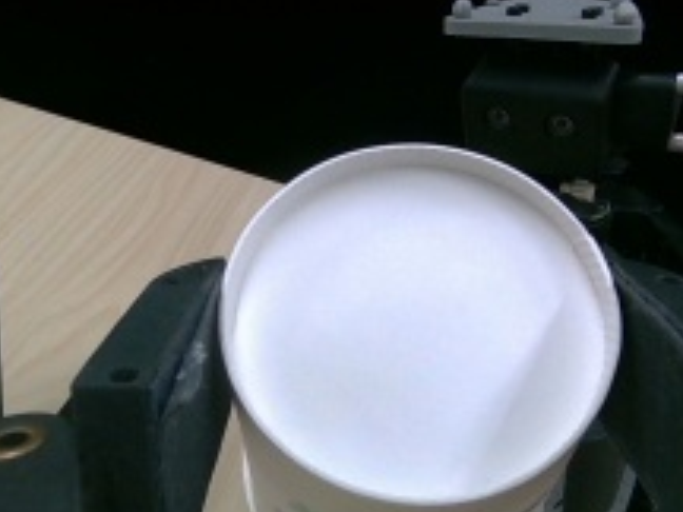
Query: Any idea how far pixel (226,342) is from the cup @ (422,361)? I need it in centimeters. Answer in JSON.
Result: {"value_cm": 2.4}
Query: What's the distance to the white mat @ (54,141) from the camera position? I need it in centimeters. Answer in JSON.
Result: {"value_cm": null}
